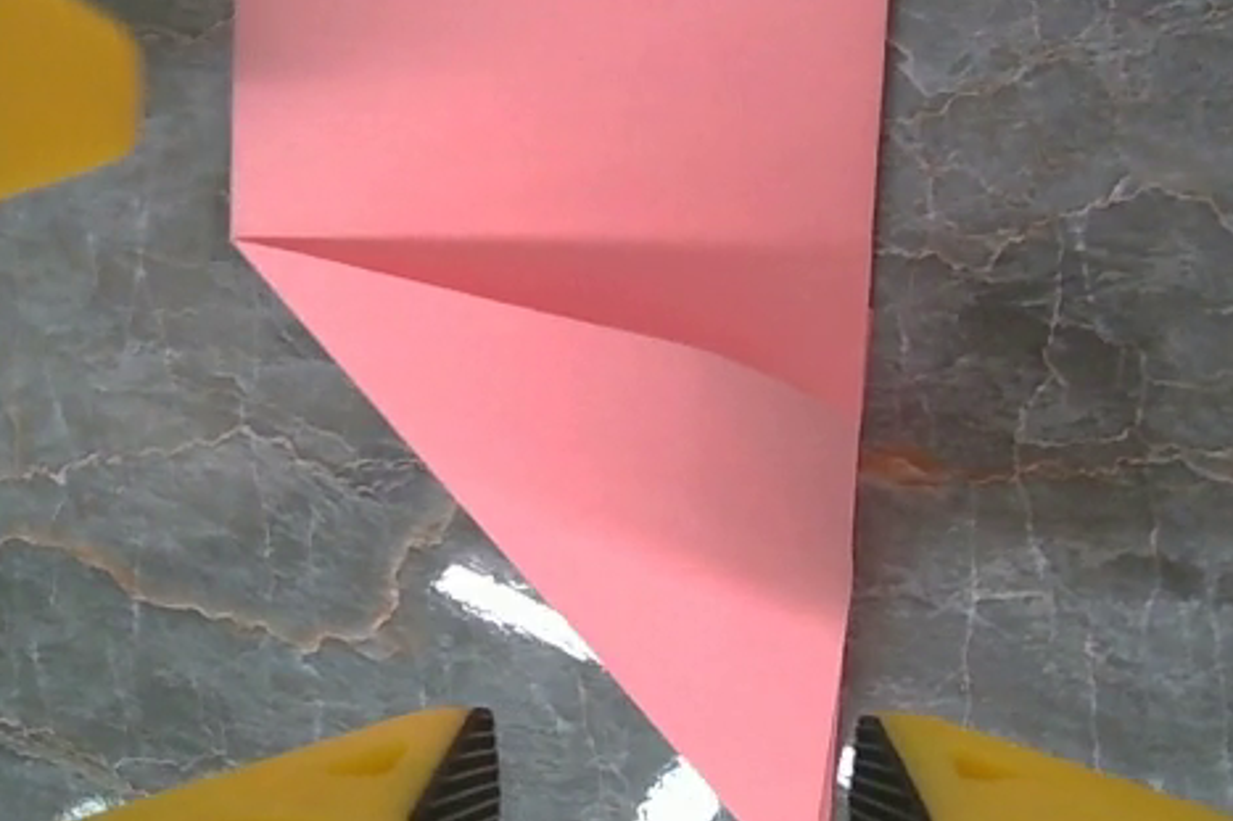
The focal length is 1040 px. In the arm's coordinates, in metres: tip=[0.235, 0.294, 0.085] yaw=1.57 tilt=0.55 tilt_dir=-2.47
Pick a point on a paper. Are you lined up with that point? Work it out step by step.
Paper: pixel (561, 46)
Spot straight below the gripper: (837, 585)
Error right in the picture ≈ -0.045 m
Error up in the picture ≈ 0.086 m
Picture right, in the arm's axes = (cos(yaw), sin(yaw)) = (cos(1.57), sin(1.57)) = (0.001, 1.000)
Picture up, in the arm's axes = (-sin(yaw), cos(yaw)) = (-1.000, 0.001)
Move = error right × picture right + error up × picture up = -0.045 × (0.001, 1.000) + 0.086 × (-1.000, 0.001) = (-0.086, -0.045) m
Goal = tip + move = (0.235, 0.294) + (-0.086, -0.045) = (0.149, 0.249) m
Distance to move = √((-0.086)² + (-0.045)²) = 0.097 m
Lined up (within 0.02 m)? 0.097 ≥ 0.02, so no
